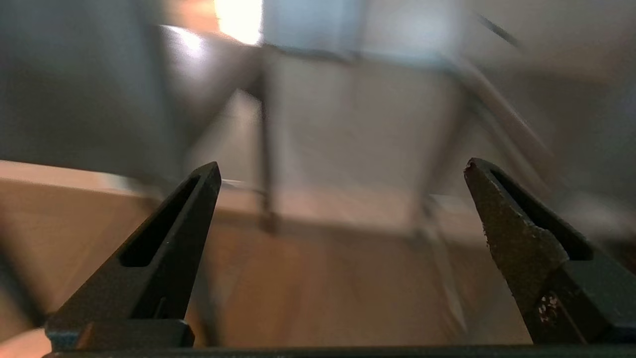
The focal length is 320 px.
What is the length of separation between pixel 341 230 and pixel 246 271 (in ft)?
1.024

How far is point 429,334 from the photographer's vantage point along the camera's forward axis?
76.9cm

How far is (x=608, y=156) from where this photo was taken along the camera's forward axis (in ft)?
1.131

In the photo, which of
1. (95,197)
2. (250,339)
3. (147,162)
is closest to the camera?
(147,162)

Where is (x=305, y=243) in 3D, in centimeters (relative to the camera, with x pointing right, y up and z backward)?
(-4.3, -18.8, -94.9)

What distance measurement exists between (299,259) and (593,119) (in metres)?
0.730

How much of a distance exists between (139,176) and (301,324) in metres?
0.577

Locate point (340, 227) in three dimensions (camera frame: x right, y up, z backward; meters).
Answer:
(0.064, -0.150, -1.009)

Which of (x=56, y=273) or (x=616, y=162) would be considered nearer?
(x=616, y=162)

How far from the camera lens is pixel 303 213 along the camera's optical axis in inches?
41.15

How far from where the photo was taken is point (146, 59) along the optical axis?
0.252 meters

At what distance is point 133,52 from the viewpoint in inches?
9.63

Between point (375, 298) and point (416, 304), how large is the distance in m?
0.108

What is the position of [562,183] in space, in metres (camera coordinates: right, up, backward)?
(0.286, -0.004, -0.373)

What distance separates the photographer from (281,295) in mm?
818

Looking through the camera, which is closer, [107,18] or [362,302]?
[107,18]

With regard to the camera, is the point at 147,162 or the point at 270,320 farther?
the point at 270,320

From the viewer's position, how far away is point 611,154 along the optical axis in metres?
0.343

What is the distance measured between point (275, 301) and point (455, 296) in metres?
0.479

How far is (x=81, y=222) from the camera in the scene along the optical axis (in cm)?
93.5

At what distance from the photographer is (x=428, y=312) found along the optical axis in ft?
2.666

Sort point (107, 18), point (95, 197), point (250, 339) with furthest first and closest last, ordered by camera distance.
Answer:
point (95, 197), point (250, 339), point (107, 18)

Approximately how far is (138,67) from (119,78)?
20 mm
